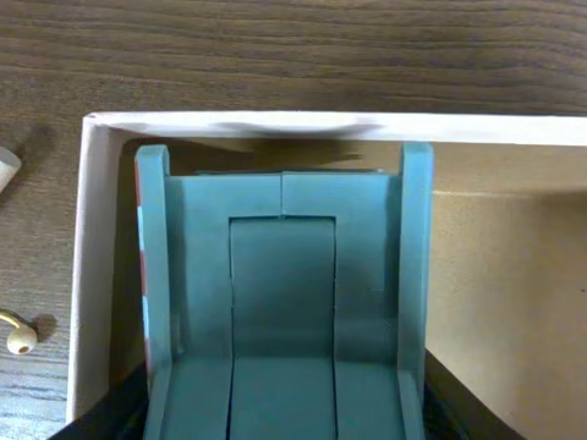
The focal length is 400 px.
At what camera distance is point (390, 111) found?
176mm

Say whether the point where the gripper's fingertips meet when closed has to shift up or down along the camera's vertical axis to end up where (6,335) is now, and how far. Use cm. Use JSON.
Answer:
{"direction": "down", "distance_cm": 2.2}

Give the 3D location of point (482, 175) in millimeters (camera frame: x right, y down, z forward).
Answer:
(62, -15, 132)

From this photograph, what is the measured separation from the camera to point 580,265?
0.541 feet

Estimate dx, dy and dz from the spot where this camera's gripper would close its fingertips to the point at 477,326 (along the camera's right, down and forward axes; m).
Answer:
(0.081, 0.010, 0.074)

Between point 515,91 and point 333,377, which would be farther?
point 515,91

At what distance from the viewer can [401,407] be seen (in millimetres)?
69

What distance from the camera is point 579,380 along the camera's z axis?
0.164 m

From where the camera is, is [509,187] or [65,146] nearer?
[509,187]

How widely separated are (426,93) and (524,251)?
7.8 cm

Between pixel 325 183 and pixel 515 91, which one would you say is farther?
pixel 515 91

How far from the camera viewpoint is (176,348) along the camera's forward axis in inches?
2.85

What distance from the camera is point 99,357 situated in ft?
0.294

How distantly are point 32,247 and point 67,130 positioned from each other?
0.060 metres

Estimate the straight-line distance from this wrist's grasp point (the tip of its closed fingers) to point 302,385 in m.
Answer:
0.025

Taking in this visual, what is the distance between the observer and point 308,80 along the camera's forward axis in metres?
0.179

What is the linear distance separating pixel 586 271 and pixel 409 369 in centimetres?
13.5

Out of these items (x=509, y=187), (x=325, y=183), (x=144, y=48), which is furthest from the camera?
(x=144, y=48)

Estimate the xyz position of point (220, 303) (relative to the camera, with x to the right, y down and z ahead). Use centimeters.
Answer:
(-1.3, 1.5, 7.2)

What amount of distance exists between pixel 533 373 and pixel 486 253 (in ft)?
0.172

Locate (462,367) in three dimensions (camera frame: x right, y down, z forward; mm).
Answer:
(71, 62, 168)

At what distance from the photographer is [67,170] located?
186mm

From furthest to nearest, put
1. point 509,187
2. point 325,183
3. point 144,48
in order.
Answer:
point 144,48 → point 509,187 → point 325,183

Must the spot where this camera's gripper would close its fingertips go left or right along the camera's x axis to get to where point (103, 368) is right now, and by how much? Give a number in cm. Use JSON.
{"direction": "left", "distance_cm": 4.1}

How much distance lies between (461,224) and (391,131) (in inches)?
4.16

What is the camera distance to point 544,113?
6.74 inches

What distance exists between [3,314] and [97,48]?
0.137 m
